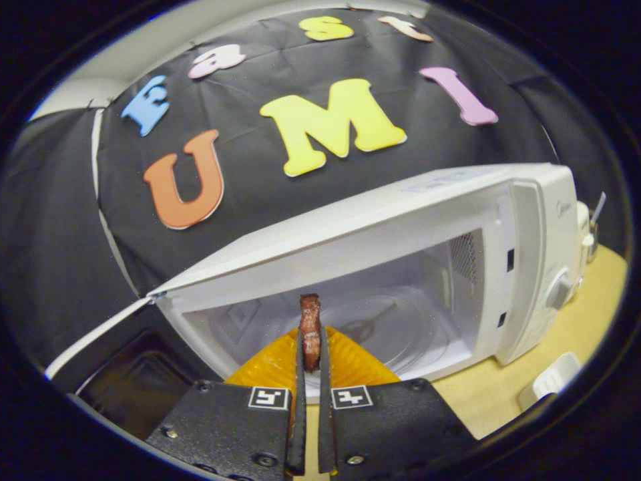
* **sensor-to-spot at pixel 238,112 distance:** 50.2 centimetres
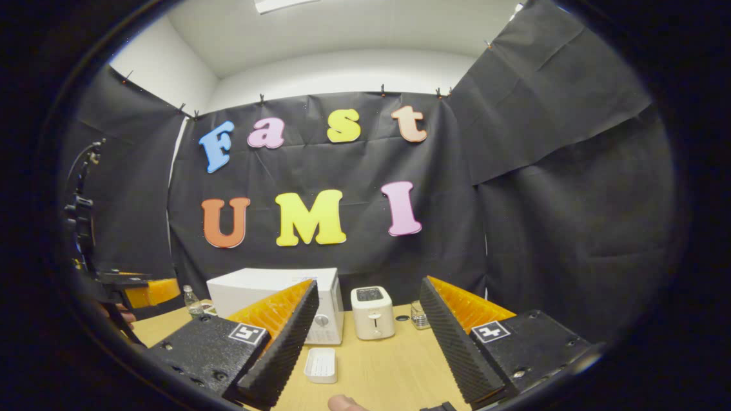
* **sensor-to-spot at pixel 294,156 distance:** 107.5 centimetres
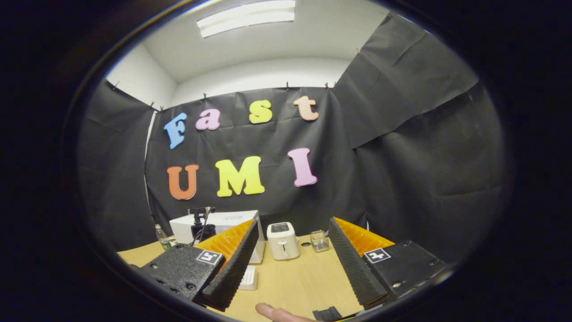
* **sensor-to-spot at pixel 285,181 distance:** 100.4 centimetres
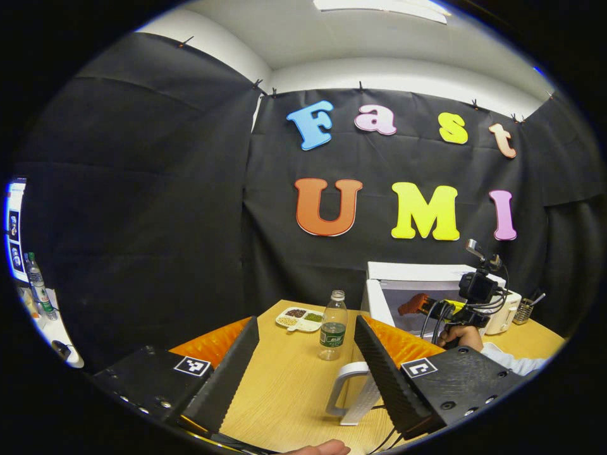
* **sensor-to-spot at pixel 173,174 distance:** 59.9 centimetres
